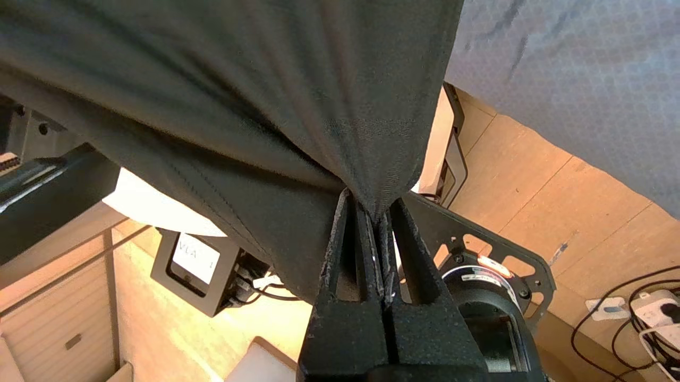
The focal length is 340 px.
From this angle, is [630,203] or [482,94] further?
[630,203]

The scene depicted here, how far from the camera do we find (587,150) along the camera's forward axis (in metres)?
0.325

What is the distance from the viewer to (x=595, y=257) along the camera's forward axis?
120.0cm

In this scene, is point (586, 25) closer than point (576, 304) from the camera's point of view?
Yes

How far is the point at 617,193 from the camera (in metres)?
1.096

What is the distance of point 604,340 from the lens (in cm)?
135.1

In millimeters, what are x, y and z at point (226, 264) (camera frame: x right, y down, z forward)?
(-156, 99, 468)

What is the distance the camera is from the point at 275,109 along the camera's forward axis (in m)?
0.149

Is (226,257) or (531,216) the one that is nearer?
(226,257)

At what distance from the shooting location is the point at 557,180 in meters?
1.150

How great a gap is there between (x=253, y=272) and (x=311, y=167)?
369 mm

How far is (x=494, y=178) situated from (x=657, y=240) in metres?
0.536

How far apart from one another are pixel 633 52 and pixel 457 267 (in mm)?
237

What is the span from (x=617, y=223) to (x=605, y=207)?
0.236 ft

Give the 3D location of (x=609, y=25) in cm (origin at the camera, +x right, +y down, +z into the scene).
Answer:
(19.8, -12.2, 25.0)

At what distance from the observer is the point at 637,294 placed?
1.222 metres

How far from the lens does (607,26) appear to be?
0.823ft
